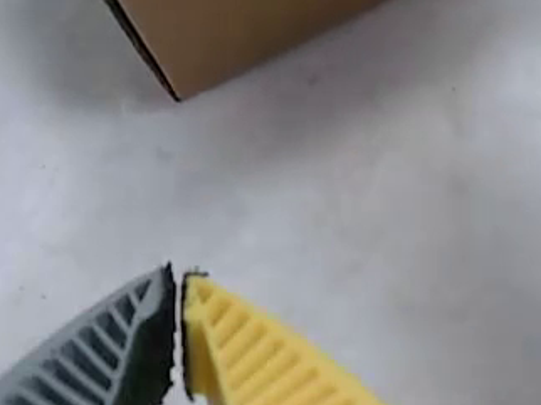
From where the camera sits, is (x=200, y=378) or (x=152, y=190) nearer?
(x=200, y=378)

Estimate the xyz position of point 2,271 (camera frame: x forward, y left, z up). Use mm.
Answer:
(195, 70, -18)

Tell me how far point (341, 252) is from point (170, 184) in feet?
0.161

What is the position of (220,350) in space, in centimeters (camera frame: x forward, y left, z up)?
(11.2, 0.7, -2.2)

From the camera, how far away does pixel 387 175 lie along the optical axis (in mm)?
184

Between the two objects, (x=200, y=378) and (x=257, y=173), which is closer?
(x=200, y=378)

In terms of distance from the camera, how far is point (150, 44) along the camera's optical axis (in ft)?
0.572

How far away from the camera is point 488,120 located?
7.27 inches

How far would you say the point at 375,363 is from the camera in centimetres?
16.6

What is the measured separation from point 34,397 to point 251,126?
4.48 inches

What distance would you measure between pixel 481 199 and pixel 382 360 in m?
0.044

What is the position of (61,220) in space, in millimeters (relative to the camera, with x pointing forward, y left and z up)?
(198, 55, -5)

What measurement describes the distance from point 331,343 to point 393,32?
8.4cm

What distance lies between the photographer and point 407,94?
0.630 feet

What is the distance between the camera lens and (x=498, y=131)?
0.600 feet

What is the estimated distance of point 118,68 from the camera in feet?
0.707

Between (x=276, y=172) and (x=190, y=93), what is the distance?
0.031 metres

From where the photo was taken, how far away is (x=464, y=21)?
19.8cm

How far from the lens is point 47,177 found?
20.5 centimetres

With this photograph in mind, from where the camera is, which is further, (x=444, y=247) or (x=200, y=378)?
(x=444, y=247)

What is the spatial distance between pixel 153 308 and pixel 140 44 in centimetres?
8.1
